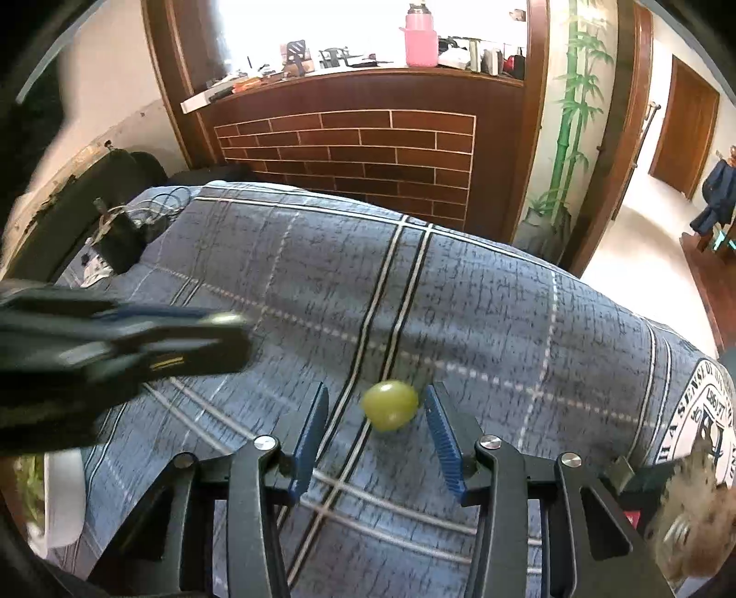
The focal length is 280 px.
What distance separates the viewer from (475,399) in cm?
11.5

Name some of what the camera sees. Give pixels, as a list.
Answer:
- white bowl (62, 497)

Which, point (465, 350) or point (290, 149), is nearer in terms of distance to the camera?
point (465, 350)

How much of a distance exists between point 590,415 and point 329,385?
0.417ft

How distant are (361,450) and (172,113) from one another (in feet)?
5.22

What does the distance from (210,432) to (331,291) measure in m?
0.10

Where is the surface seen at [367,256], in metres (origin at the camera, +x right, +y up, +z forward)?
(-0.004, 0.031, 0.147)

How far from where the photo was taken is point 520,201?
0.65m

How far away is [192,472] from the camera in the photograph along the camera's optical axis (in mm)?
59

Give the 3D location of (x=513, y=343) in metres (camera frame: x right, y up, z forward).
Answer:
(0.063, -0.013, 0.118)

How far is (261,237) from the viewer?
0.559 feet

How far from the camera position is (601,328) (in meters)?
0.11

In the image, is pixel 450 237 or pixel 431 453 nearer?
pixel 431 453

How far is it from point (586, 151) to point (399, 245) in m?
0.81

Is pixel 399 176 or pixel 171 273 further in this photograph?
pixel 399 176

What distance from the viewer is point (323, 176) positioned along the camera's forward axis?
81.3 centimetres

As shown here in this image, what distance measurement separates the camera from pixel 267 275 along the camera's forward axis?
0.536 ft

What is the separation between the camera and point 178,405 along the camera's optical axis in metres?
0.13
